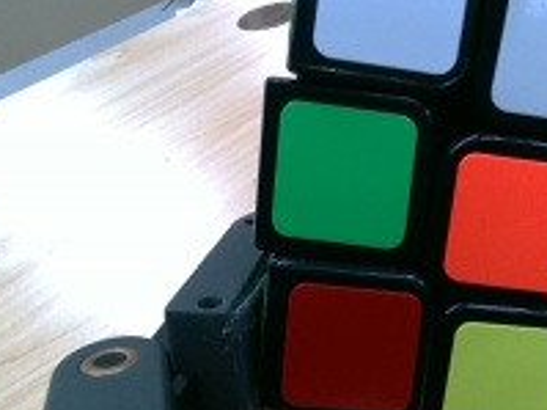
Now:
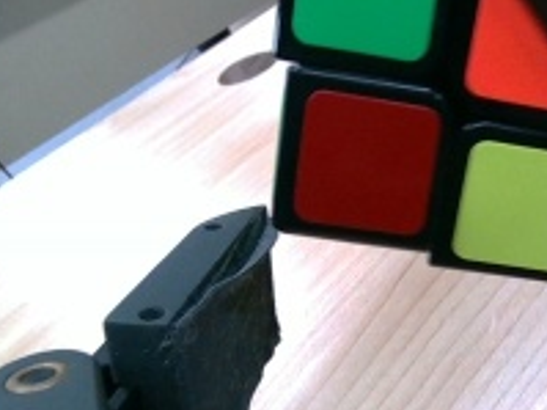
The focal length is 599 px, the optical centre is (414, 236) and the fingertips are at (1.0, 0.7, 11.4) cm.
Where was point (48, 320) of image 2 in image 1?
[35, 256]
